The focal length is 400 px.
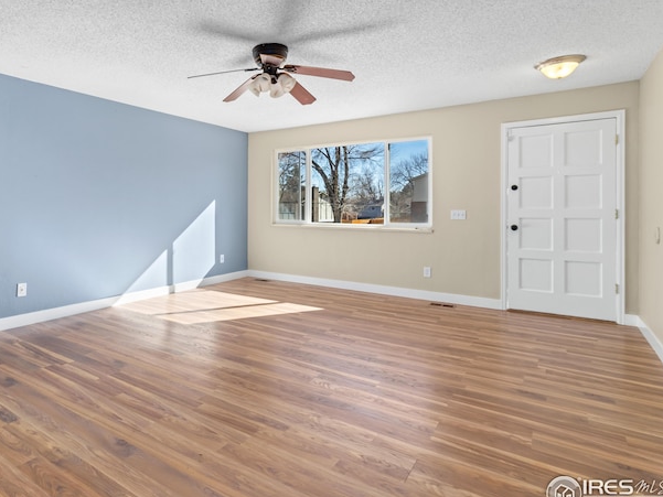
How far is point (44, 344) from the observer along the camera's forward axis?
11.1 ft

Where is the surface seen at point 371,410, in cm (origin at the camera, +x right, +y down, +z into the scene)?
(23, 93, 229)

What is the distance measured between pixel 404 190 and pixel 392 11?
293 cm

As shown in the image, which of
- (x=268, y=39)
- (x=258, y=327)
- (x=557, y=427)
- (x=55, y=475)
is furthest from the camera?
(x=258, y=327)

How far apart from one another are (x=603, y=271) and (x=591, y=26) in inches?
95.4

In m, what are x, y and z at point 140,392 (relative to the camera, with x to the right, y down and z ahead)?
(-1.19, 0.90, 2.48)

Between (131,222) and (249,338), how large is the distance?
2.52m

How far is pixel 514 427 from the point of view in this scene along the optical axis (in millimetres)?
2096

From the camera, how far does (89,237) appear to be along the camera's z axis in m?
4.52

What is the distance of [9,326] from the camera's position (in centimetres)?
384

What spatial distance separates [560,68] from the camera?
3449 mm

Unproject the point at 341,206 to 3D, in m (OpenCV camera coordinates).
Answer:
(0.15, -0.62, 5.98)

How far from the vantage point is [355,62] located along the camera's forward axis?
3509 millimetres

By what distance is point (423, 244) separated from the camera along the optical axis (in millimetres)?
5206

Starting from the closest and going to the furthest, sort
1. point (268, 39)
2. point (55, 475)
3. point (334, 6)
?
1. point (55, 475)
2. point (334, 6)
3. point (268, 39)

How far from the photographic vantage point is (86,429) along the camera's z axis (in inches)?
81.0

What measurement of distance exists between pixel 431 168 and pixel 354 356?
289cm

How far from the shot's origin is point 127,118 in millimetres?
4859

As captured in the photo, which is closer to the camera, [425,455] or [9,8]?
[425,455]

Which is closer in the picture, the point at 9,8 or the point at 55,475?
the point at 55,475

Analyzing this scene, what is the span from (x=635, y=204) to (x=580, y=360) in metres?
1.92

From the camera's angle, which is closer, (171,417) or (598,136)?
(171,417)

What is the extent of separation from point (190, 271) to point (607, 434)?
518 cm
